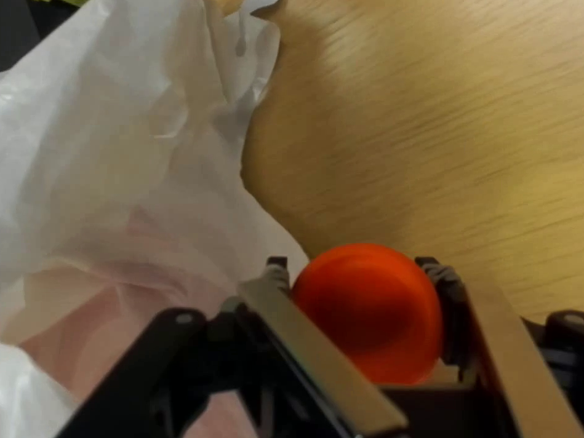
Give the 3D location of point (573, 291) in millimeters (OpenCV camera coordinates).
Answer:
(111, 29, 184)

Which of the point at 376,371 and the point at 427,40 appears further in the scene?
the point at 427,40

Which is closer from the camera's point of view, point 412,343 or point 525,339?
point 525,339

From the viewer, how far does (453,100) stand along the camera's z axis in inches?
7.70

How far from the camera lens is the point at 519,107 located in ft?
0.608

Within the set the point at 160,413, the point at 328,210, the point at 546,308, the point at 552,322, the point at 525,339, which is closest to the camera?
the point at 160,413

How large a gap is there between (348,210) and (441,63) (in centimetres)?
7.6

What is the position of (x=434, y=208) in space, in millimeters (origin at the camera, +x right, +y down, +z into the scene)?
(63, -5, 204)

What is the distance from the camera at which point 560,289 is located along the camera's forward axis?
7.31 inches

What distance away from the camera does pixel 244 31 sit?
231 millimetres

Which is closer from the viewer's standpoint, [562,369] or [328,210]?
[562,369]

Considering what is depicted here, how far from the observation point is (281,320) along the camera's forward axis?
108 millimetres

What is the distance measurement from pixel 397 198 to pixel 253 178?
3.04 inches

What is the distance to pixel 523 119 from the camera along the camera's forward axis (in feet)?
0.607

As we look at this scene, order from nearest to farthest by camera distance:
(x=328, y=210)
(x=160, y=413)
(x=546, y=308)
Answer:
(x=160, y=413) → (x=546, y=308) → (x=328, y=210)

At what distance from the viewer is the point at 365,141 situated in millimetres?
215

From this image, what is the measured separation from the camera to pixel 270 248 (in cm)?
23.2

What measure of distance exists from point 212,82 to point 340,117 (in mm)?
69

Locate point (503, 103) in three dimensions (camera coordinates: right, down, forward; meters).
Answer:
(0.085, -0.047, 0.188)

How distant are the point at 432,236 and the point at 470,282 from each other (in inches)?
0.98

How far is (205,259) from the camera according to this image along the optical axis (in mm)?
223

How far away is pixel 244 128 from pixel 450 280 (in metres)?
0.137

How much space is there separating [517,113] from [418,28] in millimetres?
55
